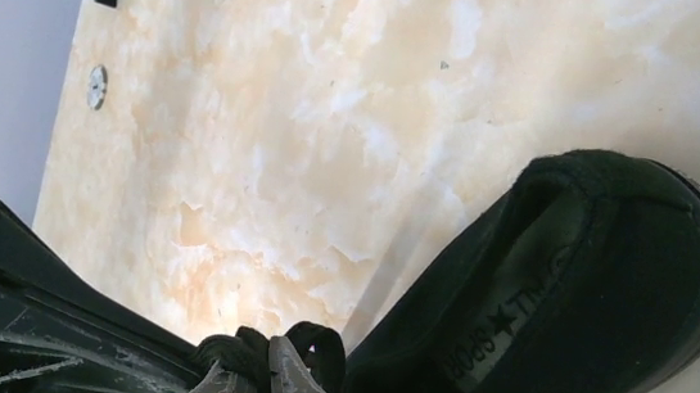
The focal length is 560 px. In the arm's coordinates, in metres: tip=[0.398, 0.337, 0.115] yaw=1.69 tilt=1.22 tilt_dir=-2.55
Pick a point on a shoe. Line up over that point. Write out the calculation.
Shoe: at (573, 301)
Spot straight below the gripper: (392, 345)
Error right in the picture ≈ 0.066 m
Error up in the picture ≈ 0.010 m
Picture right, in the arm's axes = (cos(yaw), sin(yaw)) = (cos(1.69), sin(1.69)) = (-0.119, 0.993)
Picture up, in the arm's axes = (-sin(yaw), cos(yaw)) = (-0.993, -0.119)
Move = error right × picture right + error up × picture up = 0.066 × (-0.119, 0.993) + 0.010 × (-0.993, -0.119) = (-0.018, 0.064) m
New position = tip + move = (0.398, 0.337) + (-0.018, 0.064) = (0.380, 0.401) m
Length of the move = √((-0.018)² + 0.064²) = 0.066 m
Lined up before the move (within 0.02 m)? 0.066 ≥ 0.02, so no
